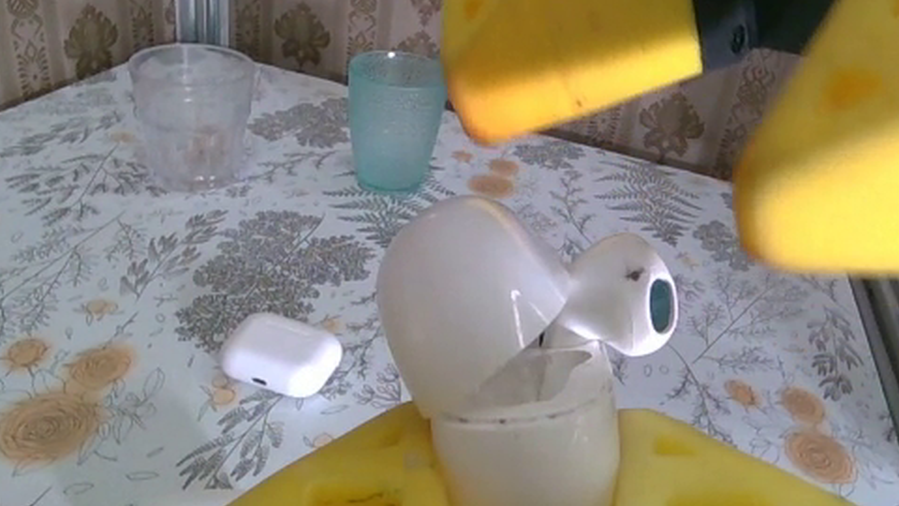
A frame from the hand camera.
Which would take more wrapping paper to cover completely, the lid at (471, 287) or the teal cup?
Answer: the teal cup
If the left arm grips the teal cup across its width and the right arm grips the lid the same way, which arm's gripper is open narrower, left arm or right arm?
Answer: right arm
